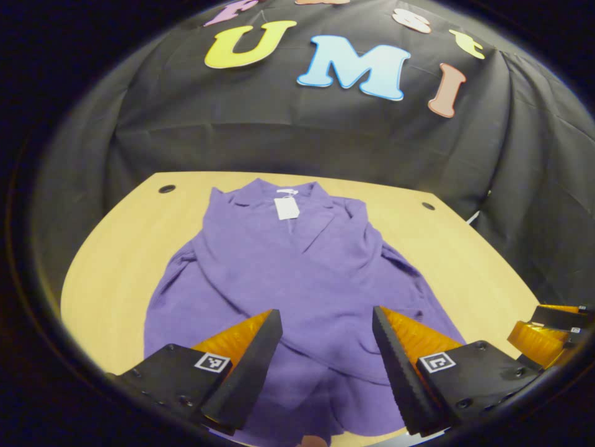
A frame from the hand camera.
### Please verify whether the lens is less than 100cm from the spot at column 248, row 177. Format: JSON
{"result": true}

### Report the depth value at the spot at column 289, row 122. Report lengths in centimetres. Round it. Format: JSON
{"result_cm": 65}

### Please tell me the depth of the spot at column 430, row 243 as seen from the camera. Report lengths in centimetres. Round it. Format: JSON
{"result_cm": 45}

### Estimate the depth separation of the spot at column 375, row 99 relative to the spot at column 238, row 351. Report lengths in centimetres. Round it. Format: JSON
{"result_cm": 48}

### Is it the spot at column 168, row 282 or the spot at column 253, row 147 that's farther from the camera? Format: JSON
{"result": "spot at column 253, row 147"}

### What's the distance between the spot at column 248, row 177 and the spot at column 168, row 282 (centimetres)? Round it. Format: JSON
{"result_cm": 51}

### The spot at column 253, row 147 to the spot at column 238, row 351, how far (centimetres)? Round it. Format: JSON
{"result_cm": 76}

